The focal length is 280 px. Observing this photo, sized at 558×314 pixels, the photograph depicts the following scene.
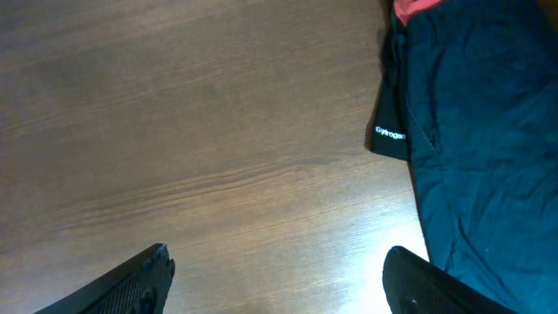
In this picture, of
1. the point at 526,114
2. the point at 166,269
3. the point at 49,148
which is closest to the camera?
the point at 166,269

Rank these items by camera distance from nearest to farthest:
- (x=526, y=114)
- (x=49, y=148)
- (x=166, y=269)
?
(x=166, y=269) → (x=526, y=114) → (x=49, y=148)

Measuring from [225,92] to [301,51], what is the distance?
0.14 meters

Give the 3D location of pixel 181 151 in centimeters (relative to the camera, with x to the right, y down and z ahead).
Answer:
(-14.8, -0.8, 44.3)

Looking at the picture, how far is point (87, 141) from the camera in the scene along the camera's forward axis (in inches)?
17.39

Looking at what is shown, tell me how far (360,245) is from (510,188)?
0.23 metres

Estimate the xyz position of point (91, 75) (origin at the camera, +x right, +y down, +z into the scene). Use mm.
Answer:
(-293, -128, 445)

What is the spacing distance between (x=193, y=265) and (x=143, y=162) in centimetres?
17.8

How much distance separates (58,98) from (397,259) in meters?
0.54

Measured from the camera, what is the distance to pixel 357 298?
0.44m

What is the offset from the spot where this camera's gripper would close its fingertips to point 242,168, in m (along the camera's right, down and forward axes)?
(-0.052, -0.015, 0.348)

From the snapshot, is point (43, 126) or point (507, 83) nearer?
point (507, 83)

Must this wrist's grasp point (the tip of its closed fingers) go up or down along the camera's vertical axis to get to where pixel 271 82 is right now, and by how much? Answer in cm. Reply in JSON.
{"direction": "up", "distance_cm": 15.1}

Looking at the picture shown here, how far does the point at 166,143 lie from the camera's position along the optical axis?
1.453 ft

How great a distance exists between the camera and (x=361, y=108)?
44.7cm

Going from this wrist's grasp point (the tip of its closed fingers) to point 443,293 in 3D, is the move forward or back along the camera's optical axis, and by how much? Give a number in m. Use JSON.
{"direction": "back", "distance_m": 0.031}

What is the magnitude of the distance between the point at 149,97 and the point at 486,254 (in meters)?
0.57

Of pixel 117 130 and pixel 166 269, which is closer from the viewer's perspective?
pixel 166 269

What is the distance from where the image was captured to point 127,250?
437 millimetres

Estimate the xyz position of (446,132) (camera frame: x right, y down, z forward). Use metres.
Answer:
(0.248, -0.035, 0.409)

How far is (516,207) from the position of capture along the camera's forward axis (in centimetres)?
41.3

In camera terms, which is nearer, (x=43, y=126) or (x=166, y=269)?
(x=166, y=269)

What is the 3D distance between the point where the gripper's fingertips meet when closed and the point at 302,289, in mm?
386

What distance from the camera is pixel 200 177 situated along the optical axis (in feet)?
1.45

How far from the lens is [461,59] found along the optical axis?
15.65 inches

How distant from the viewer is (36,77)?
1.456 feet

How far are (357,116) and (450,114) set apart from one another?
129 mm
